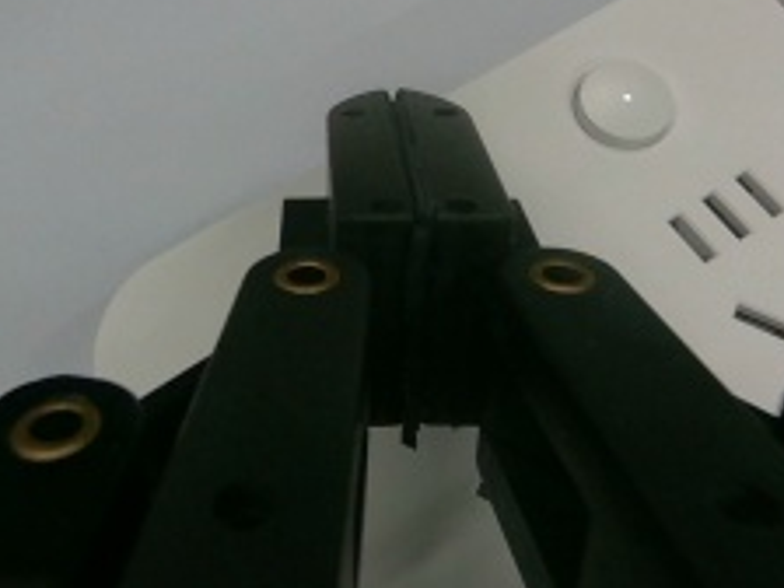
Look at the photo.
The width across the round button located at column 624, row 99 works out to 15 mm.
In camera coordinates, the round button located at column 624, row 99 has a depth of 115 mm.
